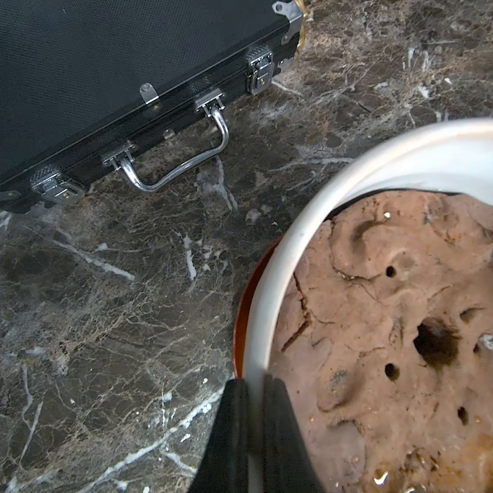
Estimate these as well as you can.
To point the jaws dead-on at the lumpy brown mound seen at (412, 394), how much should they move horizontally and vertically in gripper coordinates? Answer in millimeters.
right 73, down 36

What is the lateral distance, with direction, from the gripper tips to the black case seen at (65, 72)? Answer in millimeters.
left 153

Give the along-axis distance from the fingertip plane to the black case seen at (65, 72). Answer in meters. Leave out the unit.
0.196

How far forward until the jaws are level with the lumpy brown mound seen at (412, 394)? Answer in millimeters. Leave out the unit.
24

